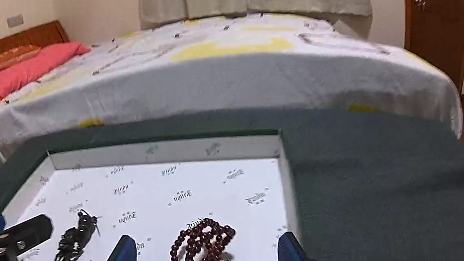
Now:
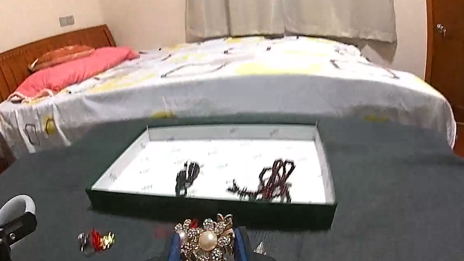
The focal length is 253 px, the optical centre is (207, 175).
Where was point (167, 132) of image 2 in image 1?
[72, 157]
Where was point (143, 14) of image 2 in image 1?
[95, 4]
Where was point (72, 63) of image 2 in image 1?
[16, 67]
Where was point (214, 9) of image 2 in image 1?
out of view
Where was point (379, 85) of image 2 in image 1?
[366, 63]
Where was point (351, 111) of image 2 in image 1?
[331, 99]
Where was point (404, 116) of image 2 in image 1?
[400, 103]
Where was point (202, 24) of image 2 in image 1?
[156, 9]
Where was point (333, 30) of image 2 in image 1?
[301, 5]
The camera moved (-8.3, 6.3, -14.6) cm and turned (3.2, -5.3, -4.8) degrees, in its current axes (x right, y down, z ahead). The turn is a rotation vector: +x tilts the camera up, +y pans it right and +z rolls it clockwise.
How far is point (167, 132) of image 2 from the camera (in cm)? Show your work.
In image 1: (72, 157)
Lens distortion: too large to triangulate
Estimated depth ≈ 48.6 cm
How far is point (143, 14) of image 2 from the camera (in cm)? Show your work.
In image 1: (95, 4)
Lens distortion: too large to triangulate
Estimated depth ≈ 188.3 cm
